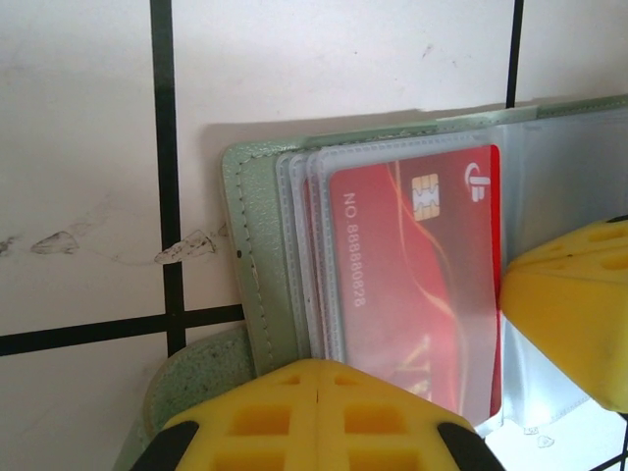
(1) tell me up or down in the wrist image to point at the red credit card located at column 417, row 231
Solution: Up.
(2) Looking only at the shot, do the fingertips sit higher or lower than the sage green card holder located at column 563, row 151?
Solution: Lower.
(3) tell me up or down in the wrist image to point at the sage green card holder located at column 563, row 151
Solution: Up.
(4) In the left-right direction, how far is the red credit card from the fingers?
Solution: Right: 2.5 cm.
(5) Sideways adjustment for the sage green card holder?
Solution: Right: 8.0 cm.
